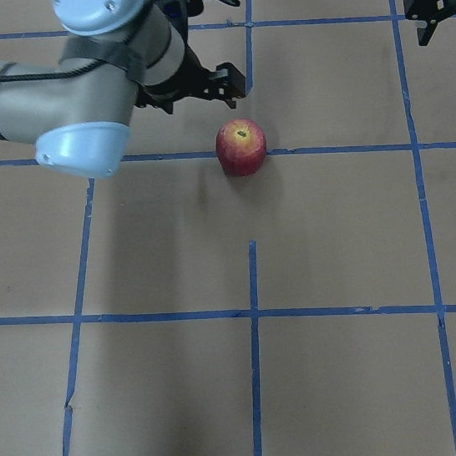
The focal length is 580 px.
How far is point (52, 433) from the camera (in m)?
0.740
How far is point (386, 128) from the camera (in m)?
0.889
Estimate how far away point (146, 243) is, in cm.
83.3
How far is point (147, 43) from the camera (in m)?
0.565
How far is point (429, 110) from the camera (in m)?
0.899
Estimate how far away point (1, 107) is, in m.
0.518
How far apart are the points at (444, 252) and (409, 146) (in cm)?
16.6
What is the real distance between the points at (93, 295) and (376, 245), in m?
0.399
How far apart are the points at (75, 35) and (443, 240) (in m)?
0.565
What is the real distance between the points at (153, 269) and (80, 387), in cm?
17.8
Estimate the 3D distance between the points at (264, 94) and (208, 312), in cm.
34.8
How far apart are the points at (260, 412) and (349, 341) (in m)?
0.146
